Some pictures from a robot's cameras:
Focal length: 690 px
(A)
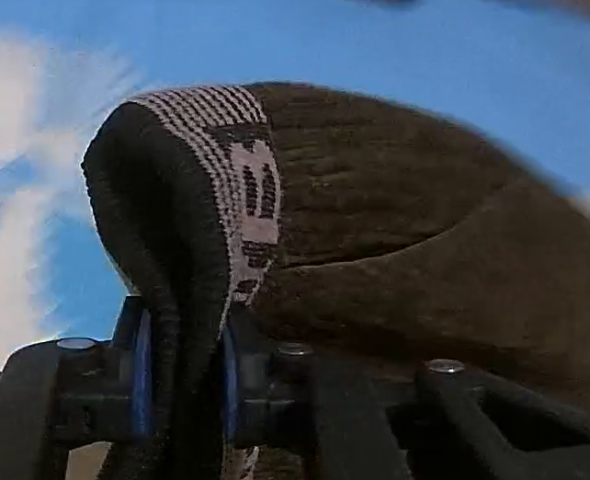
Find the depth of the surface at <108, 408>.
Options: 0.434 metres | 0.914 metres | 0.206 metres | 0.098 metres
0.098 metres
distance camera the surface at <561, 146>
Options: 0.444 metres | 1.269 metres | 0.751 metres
0.751 metres
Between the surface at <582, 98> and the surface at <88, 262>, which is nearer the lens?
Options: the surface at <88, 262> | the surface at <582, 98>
the surface at <88, 262>
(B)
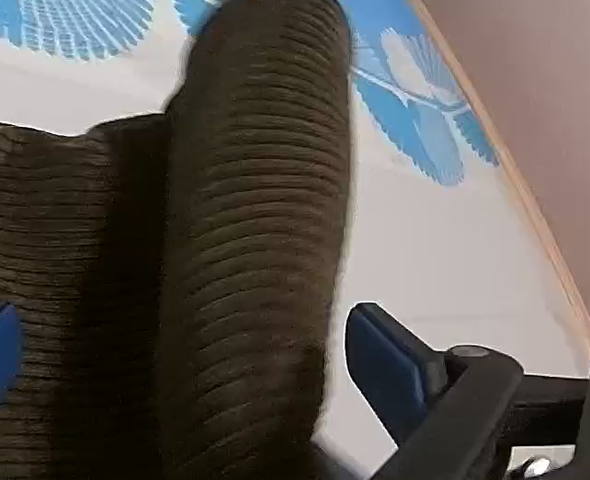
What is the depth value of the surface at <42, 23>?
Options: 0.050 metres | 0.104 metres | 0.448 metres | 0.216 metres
0.448 metres
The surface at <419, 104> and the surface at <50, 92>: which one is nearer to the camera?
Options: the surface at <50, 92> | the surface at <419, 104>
the surface at <50, 92>
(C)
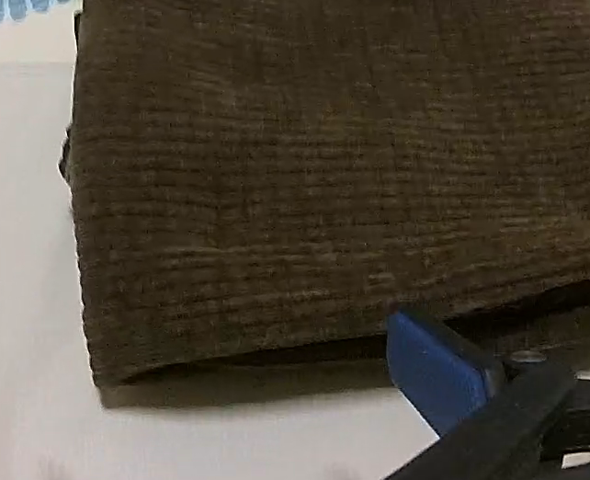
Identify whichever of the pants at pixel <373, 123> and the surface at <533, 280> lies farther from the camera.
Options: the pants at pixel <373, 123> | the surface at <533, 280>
the pants at pixel <373, 123>
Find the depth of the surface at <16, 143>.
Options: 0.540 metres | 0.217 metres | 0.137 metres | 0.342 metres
0.342 metres
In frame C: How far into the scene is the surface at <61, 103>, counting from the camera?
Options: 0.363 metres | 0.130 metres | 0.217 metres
0.363 metres
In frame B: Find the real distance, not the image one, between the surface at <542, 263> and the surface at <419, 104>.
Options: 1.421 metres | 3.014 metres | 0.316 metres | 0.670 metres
0.316 metres
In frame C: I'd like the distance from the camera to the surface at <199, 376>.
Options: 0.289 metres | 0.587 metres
0.289 metres
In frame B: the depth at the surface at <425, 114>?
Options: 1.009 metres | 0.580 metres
1.009 metres
